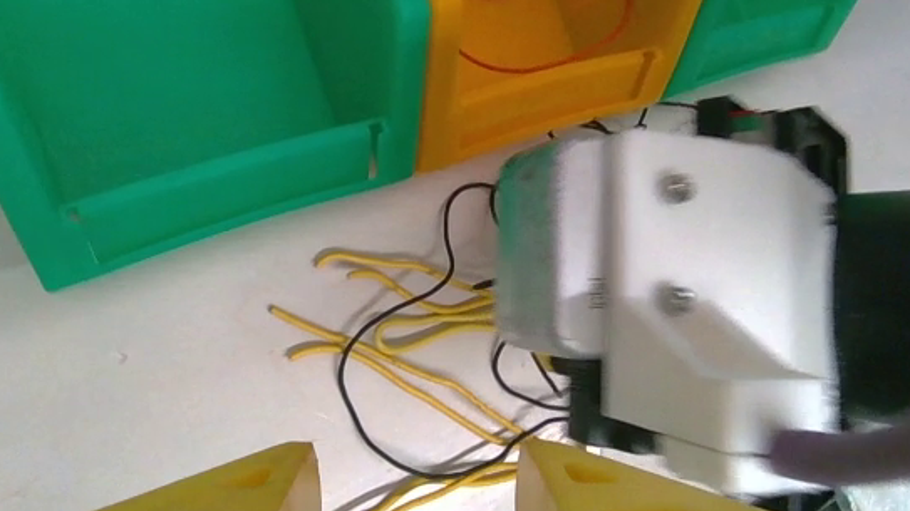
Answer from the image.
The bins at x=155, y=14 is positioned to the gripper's left.
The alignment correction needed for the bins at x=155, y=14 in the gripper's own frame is 9.2 cm to the left and 4.1 cm up.
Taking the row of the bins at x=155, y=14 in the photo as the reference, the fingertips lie below it.
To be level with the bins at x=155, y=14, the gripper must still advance 17.2 cm.
